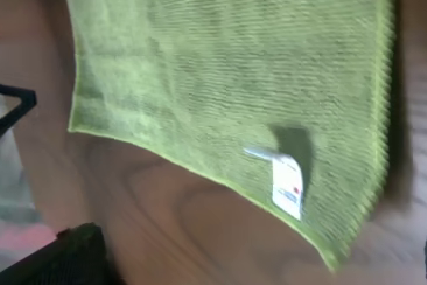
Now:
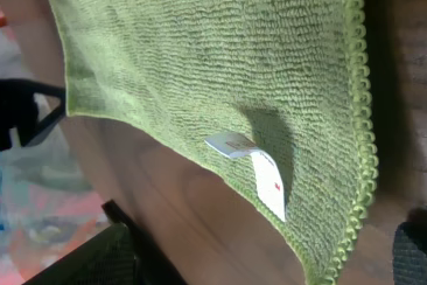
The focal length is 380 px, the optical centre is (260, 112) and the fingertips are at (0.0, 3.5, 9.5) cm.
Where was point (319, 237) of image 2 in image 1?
[333, 224]
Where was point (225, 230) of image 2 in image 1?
[218, 247]
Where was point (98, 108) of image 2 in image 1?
[101, 127]
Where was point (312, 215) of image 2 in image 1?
[326, 209]
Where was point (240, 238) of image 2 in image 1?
[233, 253]
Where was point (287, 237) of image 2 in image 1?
[302, 230]
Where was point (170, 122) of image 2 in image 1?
[197, 139]
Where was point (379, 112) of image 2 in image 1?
[390, 135]
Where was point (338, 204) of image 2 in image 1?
[353, 197]
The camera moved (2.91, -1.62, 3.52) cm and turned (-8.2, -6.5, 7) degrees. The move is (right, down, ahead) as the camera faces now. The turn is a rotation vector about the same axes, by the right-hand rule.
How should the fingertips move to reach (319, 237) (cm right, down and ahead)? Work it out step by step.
Same point in image 1: (333, 224)
Lens distortion: small
Without the rotation = (333, 224) rotated by (8.2, 6.5, -7) degrees = (386, 157)
Parallax in y = 157 - 237 = -80 px
Pixels from centre = 157 - 112 = 45 px
Depth = (focal length * move down - pixels from centre * move ahead) / parallax = (380 * (-1.62) - 45 * 3.52) / (-80) = (-615.6 - 158.4) / (-80) = -774 / (-80) = 9.7 cm
Right of the camera = (x - centre x) * depth / focal length = (319 - 260) * 9.7 / 380 = 1.5 cm
Down from the camera = (y - centre y) * depth / focal length = (237 - 112) * 9.7 / 380 = 3.2 cm
From the fingertips = (right, down, depth) - fingertips = (1.5, 3.2, 9.7) - (0.0, 3.5, 9.5) = (1.5, -0.3, 0.2) cm
Would closing now pinch that exact spot? yes
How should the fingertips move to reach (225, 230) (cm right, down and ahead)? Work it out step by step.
Same point in image 1: (218, 247)
Lens distortion: small
Without the rotation = (218, 247) rotated by (8.2, 6.5, -7) degrees = (275, 189)
Parallax in x = 275 - 225 = 50 px
Pixels from centre = 275 - 260 = 15 px
Depth = (focal length * move right - pixels from centre * move ahead) / parallax = (380 * 2.91 - 15 * 3.52) / 50 = (1105.8 - 52.8) / 50 = 1053 / 50 = 21.1 cm
Right of the camera = (x - centre x) * depth / focal length = (225 - 260) * 21.1 / 380 = -1.9 cm
Down from the camera = (y - centre y) * depth / focal length = (230 - 112) * 21.1 / 380 = 6.6 cm
From the fingertips = (right, down, depth) - fingertips = (-1.9, 6.6, 21.1) - (0.0, 3.5, 9.5) = (-1.9, 3.1, 11.6) cm
Would closing now pinch that exact spot? no
